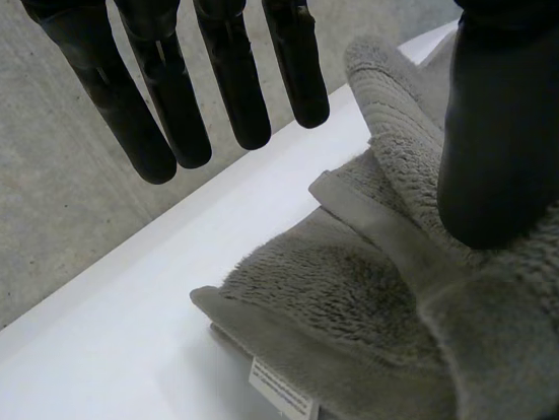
### Looking at this photo, is the point at (61, 243) or the point at (72, 356) farther from where the picture was taken? Return JSON.
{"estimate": "point at (61, 243)"}

### What's the range from the camera to the point at (200, 80) (meters)? Return JSON.
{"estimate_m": 0.634}

### Length of the straight line joining the point at (324, 148) and the point at (72, 356) (meters)? Return JSON.
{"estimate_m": 0.308}

### Estimate the distance from the camera to the point at (0, 413). In meters, please. Return JSON.
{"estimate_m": 0.295}

### How far does the camera sit from the point at (166, 288) (meters)? Return JSON.
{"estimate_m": 0.332}

